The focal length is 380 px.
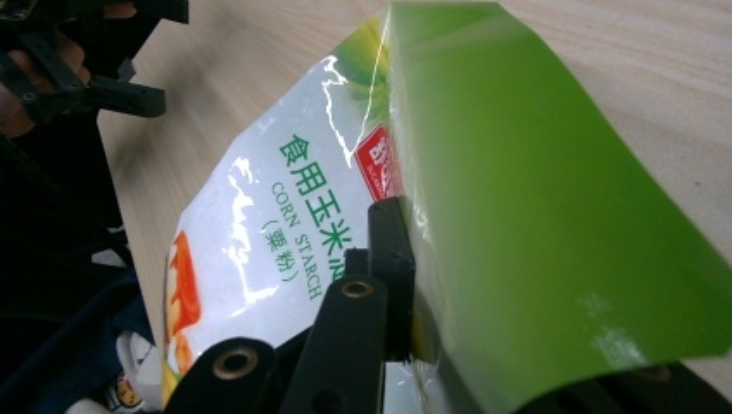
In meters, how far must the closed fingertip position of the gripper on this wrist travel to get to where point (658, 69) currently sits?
0.11

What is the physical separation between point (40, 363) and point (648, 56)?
0.42 metres

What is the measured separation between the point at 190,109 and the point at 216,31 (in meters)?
0.08

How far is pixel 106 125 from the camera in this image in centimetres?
41.1

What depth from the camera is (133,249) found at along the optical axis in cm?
29.2

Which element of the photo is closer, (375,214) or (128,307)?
(375,214)

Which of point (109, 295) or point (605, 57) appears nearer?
point (605, 57)

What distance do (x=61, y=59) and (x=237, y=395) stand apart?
0.27 metres

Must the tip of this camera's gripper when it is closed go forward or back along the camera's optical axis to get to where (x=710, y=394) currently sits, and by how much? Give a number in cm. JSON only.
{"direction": "back", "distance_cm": 6.0}

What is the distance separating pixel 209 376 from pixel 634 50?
17.3cm

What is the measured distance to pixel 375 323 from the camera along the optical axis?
0.06 metres

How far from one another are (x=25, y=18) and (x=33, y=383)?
0.26 m

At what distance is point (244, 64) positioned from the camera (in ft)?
0.97

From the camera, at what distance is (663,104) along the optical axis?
0.13 m

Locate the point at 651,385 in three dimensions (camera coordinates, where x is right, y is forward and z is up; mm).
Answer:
(41, 54, -26)

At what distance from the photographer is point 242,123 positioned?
27.0 centimetres

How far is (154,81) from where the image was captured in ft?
1.24

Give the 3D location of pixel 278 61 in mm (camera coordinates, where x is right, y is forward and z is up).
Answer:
(-63, 271, 105)

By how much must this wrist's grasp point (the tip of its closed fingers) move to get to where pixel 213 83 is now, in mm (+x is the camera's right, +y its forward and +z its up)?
(-136, 200, 109)

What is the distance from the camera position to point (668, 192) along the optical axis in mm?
120

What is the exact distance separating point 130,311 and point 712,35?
351 millimetres

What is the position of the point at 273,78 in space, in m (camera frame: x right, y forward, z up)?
(-0.065, 0.266, 0.091)

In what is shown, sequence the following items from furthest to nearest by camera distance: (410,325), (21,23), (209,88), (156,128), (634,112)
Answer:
(156,128) → (209,88) → (21,23) → (634,112) → (410,325)

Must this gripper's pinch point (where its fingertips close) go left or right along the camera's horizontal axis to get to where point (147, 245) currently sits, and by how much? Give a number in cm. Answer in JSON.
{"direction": "left", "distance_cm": 17.3}

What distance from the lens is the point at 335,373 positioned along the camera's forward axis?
53 millimetres

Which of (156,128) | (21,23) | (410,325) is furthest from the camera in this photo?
(156,128)

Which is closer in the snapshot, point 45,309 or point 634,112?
point 634,112
